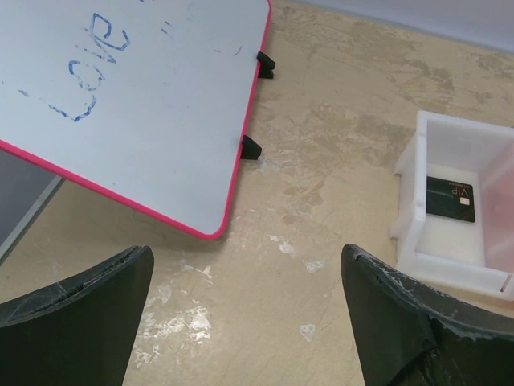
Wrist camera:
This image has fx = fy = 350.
how far till the fingertips are even with the white bin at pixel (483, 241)
Report lengths in centimeters. Roughly is fine. -> About 15 cm
how far till the fingertips are even with the black credit card
Report lengths in centimeters. Roughly is fine. -> About 19 cm
Right or left: which way to slide the gripper toward the white bin? -> Right
Does the black credit card appear on the left or right relative to the tool tip? -> Right
